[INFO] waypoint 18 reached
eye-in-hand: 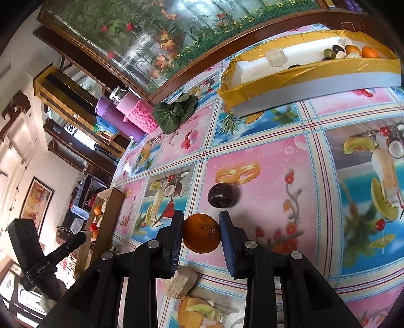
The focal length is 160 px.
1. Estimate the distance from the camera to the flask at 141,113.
~42.1 centimeters
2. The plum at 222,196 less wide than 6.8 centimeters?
yep
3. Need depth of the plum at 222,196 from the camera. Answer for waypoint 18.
~13.9 centimeters
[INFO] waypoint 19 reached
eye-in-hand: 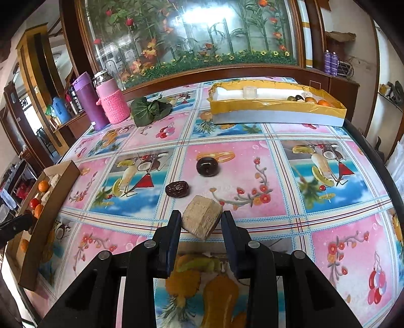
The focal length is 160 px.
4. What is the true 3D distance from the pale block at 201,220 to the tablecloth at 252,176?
~10.0 centimeters
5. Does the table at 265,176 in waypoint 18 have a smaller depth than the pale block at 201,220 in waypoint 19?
nope
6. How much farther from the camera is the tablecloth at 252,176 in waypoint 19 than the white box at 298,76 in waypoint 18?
6.5 centimeters
